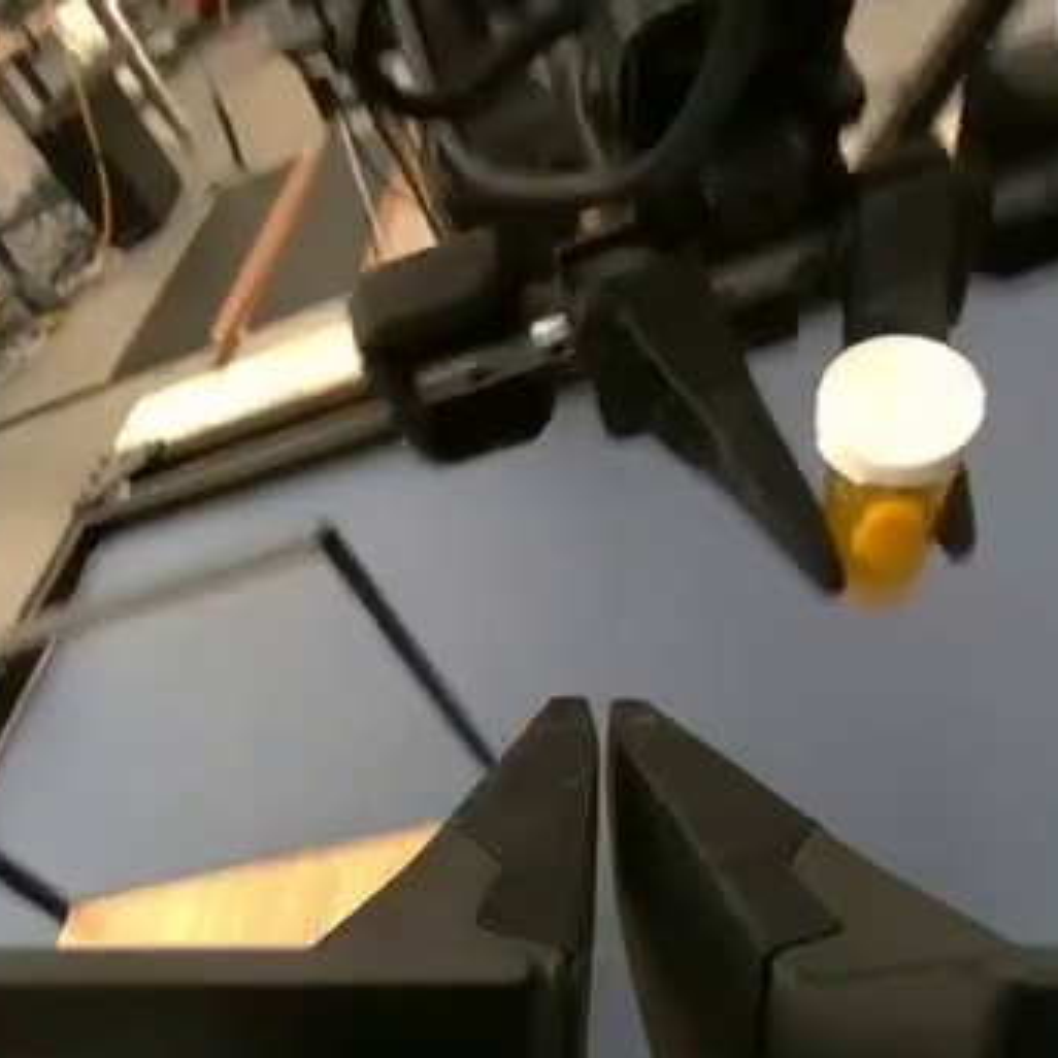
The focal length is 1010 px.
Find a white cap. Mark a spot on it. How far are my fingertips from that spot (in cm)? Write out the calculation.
Where the fingertips would meet: at (603, 741), depth: about 11.0 cm
White cap: at (904, 385), depth: about 16.5 cm
Ahead = object depth - fingertip depth = 16.5 - 11.0 = 5.5 cm
Right of the fingertips: about 5.5 cm
Down from the fingertips: about -4.9 cm
Total distance = sqrt(ahead^2 + right^2 + down^2) = sqrt(5.5^2 + 5.5^2 + (-4.9)^2) = 9.2 cm
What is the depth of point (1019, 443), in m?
0.420
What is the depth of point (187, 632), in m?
0.579
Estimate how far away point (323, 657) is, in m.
0.511
